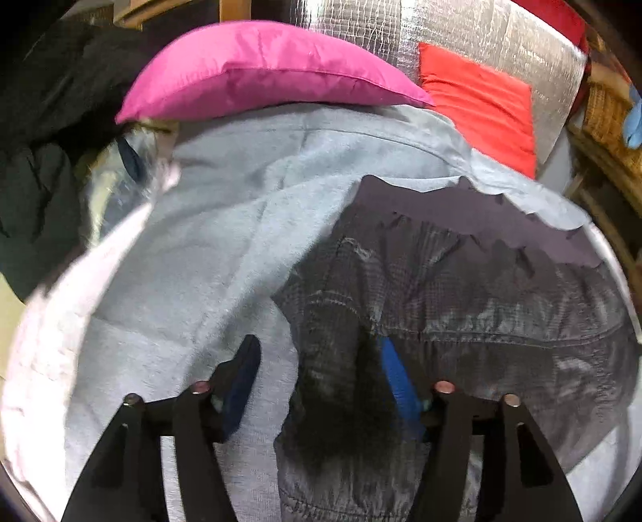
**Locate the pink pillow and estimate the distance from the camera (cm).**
column 257, row 68, 18.0 cm

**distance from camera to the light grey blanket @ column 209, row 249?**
Around 23.4 cm.

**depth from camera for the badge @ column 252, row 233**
I can't see the badge here.

